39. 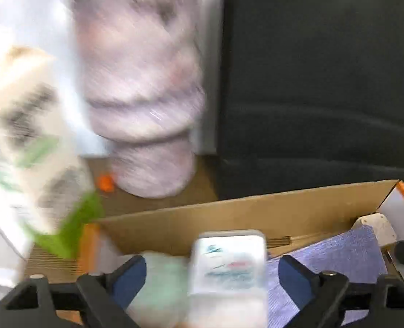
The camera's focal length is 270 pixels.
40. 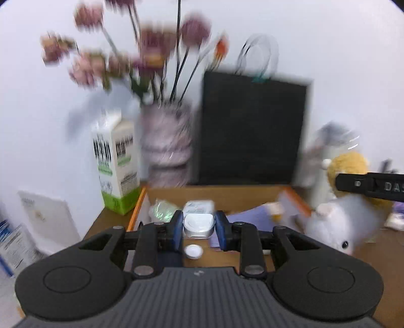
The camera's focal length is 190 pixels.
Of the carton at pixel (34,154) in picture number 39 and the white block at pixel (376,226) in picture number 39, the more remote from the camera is the white block.
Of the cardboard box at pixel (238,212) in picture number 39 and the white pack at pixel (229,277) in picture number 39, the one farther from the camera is the cardboard box.
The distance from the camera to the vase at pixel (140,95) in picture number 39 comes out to 22 cm.
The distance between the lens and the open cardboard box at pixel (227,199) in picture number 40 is 41 cm.
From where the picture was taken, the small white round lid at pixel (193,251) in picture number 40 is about 31 cm away.
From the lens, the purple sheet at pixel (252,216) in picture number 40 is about 38 cm away.
